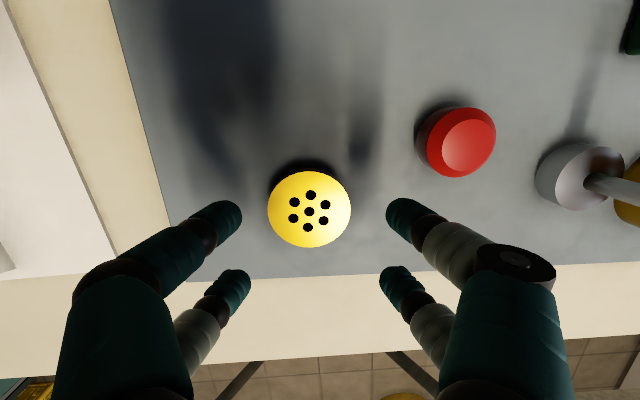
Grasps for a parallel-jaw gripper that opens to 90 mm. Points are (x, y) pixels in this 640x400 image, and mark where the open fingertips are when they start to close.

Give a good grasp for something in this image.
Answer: [[256, 203], [363, 204]]

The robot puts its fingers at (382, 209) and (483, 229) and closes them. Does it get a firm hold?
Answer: No

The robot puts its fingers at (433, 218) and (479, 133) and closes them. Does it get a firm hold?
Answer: No

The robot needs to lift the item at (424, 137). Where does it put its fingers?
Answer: [[426, 184], [470, 88]]

